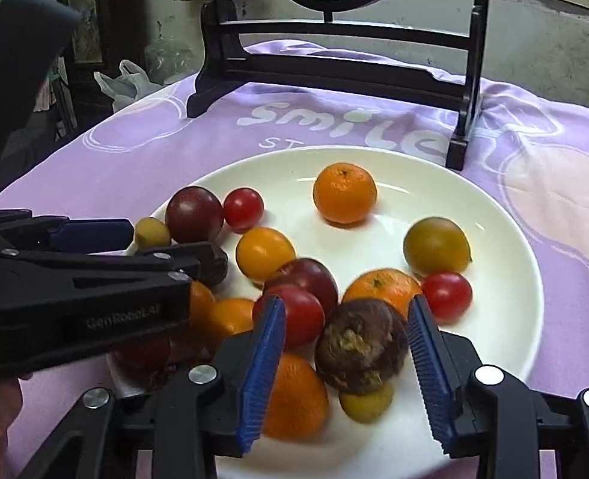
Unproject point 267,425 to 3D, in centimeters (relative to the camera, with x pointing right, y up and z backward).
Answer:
(-1.3, -7.9, -14.4)

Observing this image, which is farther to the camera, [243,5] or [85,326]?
[243,5]

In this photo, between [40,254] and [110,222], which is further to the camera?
[110,222]

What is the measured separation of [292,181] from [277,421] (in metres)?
0.20

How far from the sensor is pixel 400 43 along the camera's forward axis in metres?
0.91

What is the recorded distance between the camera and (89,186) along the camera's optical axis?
1.144 feet

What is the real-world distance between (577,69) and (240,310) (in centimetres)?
99.6

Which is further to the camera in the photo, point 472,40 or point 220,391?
point 472,40

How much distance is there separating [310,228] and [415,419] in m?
0.15

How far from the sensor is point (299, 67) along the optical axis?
0.43 metres

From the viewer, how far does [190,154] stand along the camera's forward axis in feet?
1.21

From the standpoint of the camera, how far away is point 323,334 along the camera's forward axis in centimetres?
15.3

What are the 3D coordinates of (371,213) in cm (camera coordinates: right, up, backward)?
(5.6, 1.9, -26.9)

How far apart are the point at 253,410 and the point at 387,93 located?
379mm

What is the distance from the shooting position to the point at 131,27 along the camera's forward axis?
49.72 inches

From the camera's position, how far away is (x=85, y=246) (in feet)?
0.60

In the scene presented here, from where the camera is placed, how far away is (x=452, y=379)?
0.08 metres
